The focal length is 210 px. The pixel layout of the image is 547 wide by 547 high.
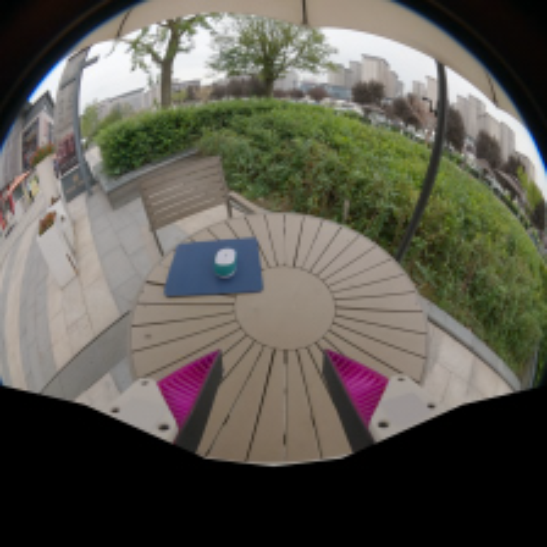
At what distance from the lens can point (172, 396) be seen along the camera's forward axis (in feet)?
0.29

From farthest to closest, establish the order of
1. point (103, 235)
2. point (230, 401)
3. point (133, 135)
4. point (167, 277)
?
point (133, 135) → point (103, 235) → point (167, 277) → point (230, 401)

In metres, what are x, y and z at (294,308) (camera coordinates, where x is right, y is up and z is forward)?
(0.048, -0.084, 0.493)

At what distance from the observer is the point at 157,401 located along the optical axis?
0.254 feet

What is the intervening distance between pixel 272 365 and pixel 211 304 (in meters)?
0.20

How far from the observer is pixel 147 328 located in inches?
16.83

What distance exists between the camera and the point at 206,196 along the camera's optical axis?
1067 mm

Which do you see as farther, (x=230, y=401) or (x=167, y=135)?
(x=167, y=135)

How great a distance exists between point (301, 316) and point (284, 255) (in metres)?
0.21

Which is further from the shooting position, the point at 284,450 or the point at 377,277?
the point at 377,277

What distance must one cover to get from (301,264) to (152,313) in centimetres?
41.6

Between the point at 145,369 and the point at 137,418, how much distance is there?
394 mm

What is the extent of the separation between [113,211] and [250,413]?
2.99 meters

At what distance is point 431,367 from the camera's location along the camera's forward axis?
103.6 centimetres

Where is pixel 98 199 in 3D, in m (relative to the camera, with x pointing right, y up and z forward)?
(-2.965, 1.249, 2.498)

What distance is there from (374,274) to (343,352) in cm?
27.3

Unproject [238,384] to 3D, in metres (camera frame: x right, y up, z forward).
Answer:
(-0.069, -0.216, 0.370)

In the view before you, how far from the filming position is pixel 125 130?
6.044 feet

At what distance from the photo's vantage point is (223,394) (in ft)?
1.16

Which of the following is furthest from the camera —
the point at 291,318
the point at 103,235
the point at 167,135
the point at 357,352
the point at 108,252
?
the point at 167,135

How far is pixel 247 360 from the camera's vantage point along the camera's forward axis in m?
0.41

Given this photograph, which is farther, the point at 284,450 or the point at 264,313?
the point at 264,313

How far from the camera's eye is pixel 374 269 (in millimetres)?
590
